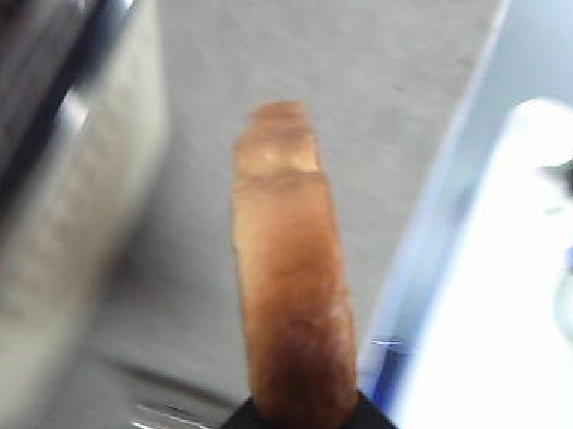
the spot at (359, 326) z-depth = 17.6 inches.
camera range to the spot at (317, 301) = 3.9 inches.
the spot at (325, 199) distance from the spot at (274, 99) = 15.2 inches.
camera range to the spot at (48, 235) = 12.4 inches.
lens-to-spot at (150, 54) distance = 15.4 inches.
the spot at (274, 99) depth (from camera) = 18.9 inches.
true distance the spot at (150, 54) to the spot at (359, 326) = 8.4 inches.
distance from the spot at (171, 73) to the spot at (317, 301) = 15.6 inches.
